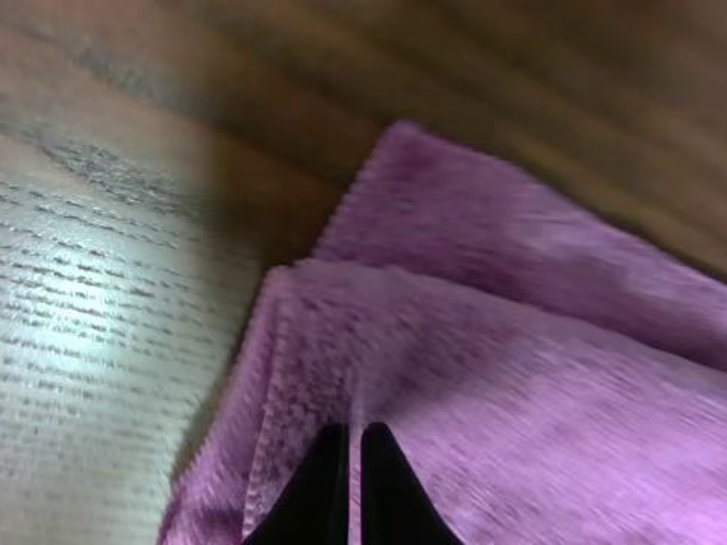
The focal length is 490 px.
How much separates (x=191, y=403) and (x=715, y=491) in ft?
0.54

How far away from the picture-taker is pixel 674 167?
0.12m

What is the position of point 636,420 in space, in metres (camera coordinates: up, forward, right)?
(-0.041, 0.138, 0.076)

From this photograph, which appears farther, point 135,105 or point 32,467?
point 32,467

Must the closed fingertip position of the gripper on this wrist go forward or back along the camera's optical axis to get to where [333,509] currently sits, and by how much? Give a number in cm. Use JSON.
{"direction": "back", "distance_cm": 2.7}

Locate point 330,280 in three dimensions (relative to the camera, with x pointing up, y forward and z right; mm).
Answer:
(-2, 107, -7)

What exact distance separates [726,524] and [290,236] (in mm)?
179

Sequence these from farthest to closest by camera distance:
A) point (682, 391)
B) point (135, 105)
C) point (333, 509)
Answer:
point (682, 391), point (135, 105), point (333, 509)

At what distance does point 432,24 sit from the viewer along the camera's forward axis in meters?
0.10

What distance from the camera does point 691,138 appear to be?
0.397 ft

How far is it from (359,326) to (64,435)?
2.87 inches

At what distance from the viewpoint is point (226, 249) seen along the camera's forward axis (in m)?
0.10

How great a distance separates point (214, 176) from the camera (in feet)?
0.32

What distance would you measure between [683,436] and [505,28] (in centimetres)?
12.6

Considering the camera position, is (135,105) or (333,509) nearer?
(333,509)

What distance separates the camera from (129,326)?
0.11m

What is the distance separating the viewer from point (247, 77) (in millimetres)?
94

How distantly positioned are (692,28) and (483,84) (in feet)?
0.17

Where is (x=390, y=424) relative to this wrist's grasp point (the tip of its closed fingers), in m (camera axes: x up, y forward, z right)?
(-0.003, 0.024, 0.009)

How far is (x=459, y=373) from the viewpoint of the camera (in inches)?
4.69

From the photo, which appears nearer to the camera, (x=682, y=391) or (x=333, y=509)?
(x=333, y=509)

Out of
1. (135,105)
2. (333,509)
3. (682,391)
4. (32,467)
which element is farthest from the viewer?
(682,391)

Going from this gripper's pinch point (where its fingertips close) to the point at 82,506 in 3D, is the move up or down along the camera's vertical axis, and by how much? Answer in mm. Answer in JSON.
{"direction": "down", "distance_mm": 24}

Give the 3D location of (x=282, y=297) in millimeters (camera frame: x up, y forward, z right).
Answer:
(-5, 105, -17)

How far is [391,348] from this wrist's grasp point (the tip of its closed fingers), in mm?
27

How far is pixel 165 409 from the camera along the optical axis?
115 millimetres

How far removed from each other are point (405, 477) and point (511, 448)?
0.232 ft
